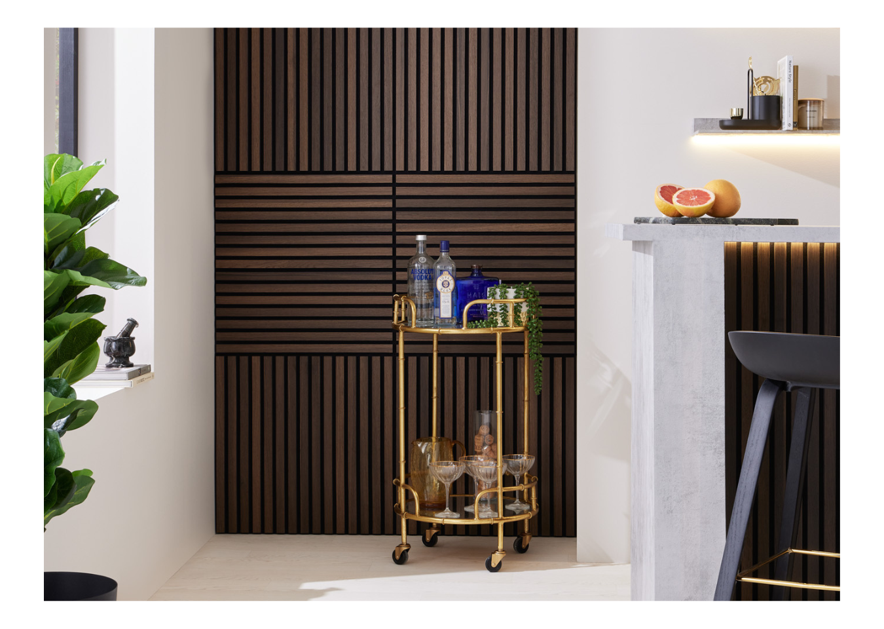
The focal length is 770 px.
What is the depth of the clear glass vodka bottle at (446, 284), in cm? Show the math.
Edges: (445, 240), (445, 328)
Real size ≈ 38.5 cm
Size in pixels = 328 - 240 = 88 px
Depth = focal length * real size / size in pixels = 770 * 38.5 / 88 = 336.9 cm
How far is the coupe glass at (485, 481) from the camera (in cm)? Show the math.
Edges: (479, 455), (482, 518)
Real size ≈ 27.6 cm
Size in pixels = sqrt((482 - 479)^2 + (518 - 455)^2) = 63 px
Depth = focal length * real size / size in pixels = 770 * 27.6 / 63 = 337.3 cm
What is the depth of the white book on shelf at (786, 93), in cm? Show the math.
Edges: (787, 55), (787, 130)
Real size ≈ 32.4 cm
Size in pixels = 130 - 55 = 75 px
Depth = focal length * real size / size in pixels = 770 * 32.4 / 75 = 332.6 cm
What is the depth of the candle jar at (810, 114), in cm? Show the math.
Edges: (810, 98), (810, 130)
Real size ≈ 13.9 cm
Size in pixels = 130 - 98 = 32 px
Depth = focal length * real size / size in pixels = 770 * 13.9 / 32 = 334.5 cm
